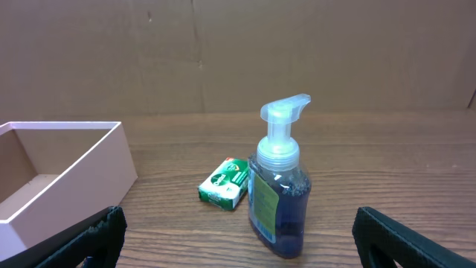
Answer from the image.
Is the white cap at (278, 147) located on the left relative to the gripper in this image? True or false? false
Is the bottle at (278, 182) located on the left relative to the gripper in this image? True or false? false
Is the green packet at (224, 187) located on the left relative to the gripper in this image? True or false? true
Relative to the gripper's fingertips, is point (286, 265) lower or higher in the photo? lower
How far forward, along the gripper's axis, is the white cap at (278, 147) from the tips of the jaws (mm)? about 130 millimetres
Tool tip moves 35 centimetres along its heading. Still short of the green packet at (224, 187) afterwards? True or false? false
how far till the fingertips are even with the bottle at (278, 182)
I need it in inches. about 4.6 inches
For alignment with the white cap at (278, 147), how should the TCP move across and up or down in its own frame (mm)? right 39 millimetres and down 36 millimetres
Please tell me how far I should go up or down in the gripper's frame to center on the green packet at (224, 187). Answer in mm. down 136 millimetres
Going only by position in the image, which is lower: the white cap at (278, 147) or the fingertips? the fingertips
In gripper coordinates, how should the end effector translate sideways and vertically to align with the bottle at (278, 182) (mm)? right 40 millimetres and down 67 millimetres
